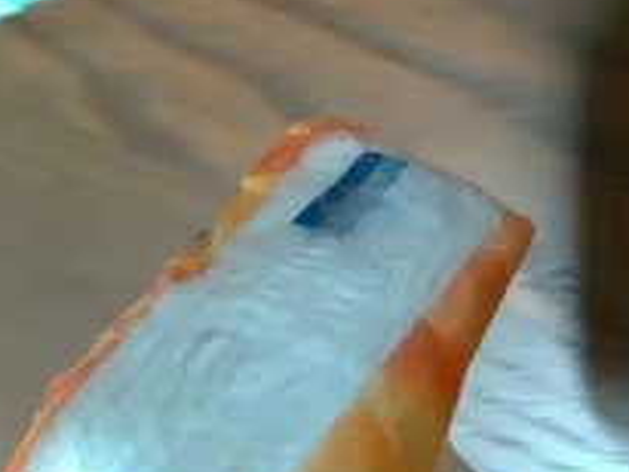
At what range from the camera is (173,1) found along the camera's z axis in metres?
0.17

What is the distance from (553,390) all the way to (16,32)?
0.419 ft

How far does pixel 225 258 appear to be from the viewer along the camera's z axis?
8.3cm

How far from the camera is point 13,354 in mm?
220

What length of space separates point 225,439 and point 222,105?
108 mm

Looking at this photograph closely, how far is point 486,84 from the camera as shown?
143 mm

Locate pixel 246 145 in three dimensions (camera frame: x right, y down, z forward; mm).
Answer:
(-12, -16, 170)

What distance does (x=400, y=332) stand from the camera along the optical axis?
0.255ft

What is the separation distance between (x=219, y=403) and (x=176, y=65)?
0.11m

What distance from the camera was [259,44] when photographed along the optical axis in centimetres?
16.5

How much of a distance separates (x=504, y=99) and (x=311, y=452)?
0.08m

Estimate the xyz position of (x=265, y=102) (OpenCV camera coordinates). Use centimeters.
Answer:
(-0.9, -2.3, 16.6)

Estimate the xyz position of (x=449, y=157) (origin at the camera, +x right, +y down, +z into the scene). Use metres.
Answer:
(0.019, -0.012, 0.148)

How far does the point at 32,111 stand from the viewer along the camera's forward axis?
0.20 metres

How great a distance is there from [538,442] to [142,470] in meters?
0.09

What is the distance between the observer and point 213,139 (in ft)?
0.57

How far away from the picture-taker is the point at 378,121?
0.15 meters
